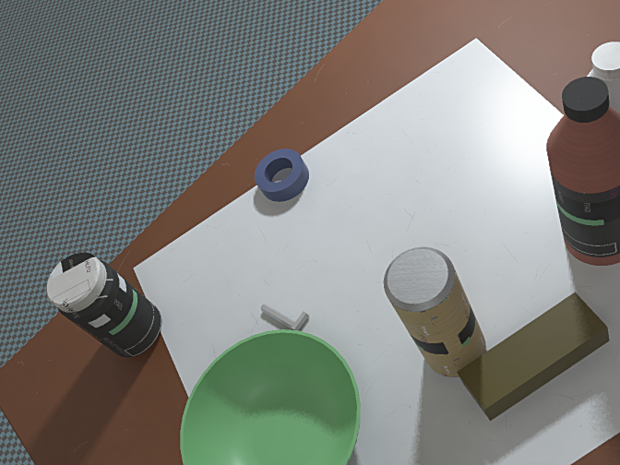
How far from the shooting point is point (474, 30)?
0.866 metres

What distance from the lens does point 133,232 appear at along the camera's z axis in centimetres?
194.9

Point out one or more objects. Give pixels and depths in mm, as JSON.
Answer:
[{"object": "block", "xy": [533, 355], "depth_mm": 625}, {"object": "bottle", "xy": [595, 175], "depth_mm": 569}, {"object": "jar", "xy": [103, 304], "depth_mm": 721}]

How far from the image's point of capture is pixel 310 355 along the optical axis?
0.695 meters

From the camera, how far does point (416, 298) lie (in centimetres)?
56.6

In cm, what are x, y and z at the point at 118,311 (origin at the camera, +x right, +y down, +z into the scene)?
(-17.9, 7.4, 73.9)

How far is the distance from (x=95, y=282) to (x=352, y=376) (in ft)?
0.810

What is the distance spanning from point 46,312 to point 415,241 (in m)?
1.387

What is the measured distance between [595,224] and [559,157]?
2.98 inches

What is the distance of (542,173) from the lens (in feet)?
2.431

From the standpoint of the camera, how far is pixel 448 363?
638mm

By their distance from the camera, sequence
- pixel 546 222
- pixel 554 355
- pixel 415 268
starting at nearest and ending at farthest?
pixel 415 268 < pixel 554 355 < pixel 546 222

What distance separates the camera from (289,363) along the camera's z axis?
0.709 m

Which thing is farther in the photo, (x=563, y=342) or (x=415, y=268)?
(x=563, y=342)

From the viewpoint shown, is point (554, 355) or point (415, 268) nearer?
point (415, 268)

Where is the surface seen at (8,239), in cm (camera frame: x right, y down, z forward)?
(-80.0, 1.8, 210.0)

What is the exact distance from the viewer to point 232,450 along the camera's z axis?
27.32 inches

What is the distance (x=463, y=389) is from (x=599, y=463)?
118mm
